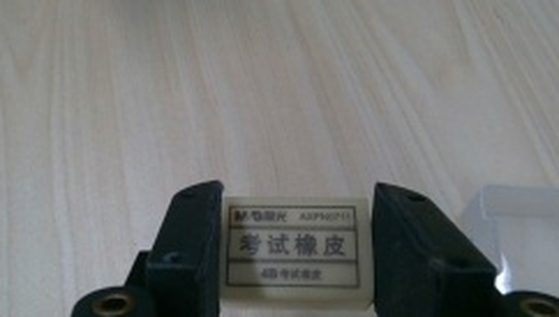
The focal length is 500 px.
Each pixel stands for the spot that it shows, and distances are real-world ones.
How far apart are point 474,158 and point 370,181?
4.2cm

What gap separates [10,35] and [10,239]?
0.332ft

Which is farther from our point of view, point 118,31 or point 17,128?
point 118,31

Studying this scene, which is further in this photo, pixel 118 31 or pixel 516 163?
pixel 118 31

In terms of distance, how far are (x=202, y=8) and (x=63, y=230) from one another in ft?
0.392

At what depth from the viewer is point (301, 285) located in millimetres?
87

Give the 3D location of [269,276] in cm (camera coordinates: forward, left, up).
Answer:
(8.9, 0.2, -2.1)

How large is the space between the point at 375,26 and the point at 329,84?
0.039m

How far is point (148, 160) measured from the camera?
0.195 metres

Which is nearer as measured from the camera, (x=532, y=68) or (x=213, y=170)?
(x=213, y=170)

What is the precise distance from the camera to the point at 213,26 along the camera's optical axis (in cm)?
23.0

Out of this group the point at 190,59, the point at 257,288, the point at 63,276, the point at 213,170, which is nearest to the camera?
the point at 257,288

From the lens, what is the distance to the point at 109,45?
0.732ft

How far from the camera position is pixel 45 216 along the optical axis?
182mm

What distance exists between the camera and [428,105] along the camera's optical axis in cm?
21.2

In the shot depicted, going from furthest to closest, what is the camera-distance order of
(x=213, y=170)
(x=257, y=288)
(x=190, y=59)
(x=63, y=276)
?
1. (x=190, y=59)
2. (x=213, y=170)
3. (x=63, y=276)
4. (x=257, y=288)

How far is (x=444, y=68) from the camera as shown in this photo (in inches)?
8.73

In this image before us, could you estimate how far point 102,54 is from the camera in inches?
8.69

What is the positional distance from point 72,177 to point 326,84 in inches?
4.34

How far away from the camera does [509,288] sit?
174 mm

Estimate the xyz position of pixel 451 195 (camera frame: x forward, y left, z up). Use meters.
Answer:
(0.192, -0.064, -0.014)

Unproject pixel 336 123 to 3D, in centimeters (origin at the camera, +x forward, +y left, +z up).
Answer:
(20.6, -2.2, 1.4)

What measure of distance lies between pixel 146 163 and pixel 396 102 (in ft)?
0.342
